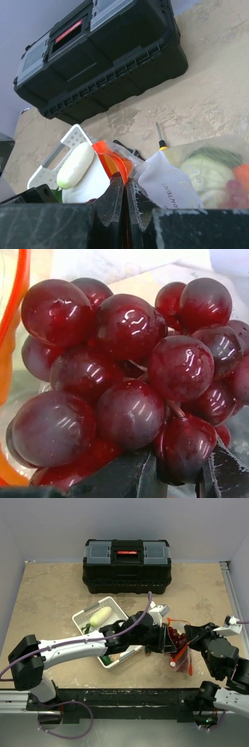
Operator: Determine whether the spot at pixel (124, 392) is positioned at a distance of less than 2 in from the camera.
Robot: Nope.
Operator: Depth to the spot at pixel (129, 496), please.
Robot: 2.7 in.
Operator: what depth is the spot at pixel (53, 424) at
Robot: 4.0 in.
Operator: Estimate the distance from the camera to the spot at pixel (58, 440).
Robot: 4.0 in.
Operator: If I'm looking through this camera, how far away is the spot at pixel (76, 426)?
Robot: 4.0 in.
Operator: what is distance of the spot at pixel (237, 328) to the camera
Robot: 4.7 in.
